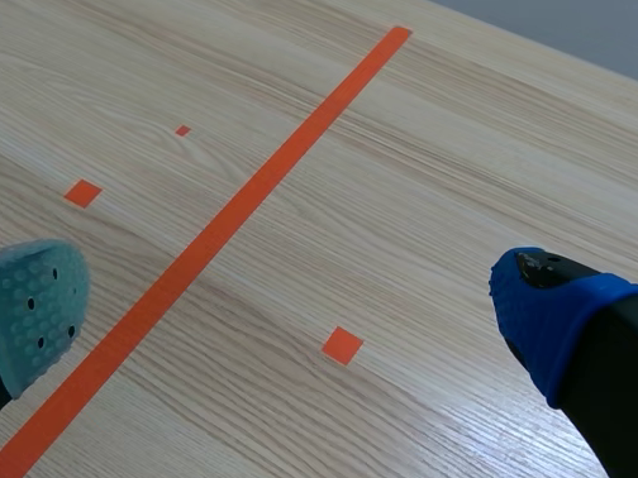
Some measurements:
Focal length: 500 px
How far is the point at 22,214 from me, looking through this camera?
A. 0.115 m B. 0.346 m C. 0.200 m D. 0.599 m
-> B.
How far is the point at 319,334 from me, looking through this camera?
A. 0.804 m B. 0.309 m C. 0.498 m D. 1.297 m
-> B.
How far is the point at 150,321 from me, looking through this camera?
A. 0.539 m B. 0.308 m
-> B.
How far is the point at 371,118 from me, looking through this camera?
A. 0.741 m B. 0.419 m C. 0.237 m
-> B.
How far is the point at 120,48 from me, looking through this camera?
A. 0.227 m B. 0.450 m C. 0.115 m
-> B.
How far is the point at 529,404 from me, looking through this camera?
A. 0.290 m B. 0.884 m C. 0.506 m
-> A.
